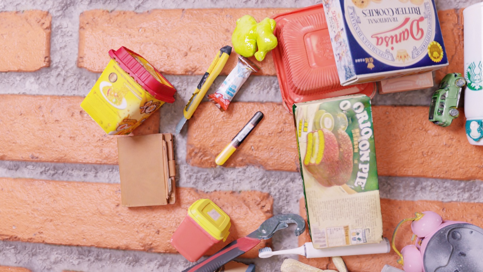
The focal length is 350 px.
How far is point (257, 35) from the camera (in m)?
0.582
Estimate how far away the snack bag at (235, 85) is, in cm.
62.2
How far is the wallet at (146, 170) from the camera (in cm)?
63.6
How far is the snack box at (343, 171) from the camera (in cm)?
56.1
